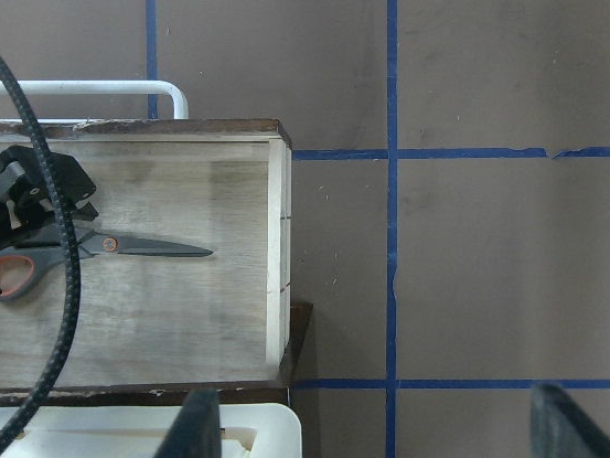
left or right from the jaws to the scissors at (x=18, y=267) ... left
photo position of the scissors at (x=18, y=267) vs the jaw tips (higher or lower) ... higher
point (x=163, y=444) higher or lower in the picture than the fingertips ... lower
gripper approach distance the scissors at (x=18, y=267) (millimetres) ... 249
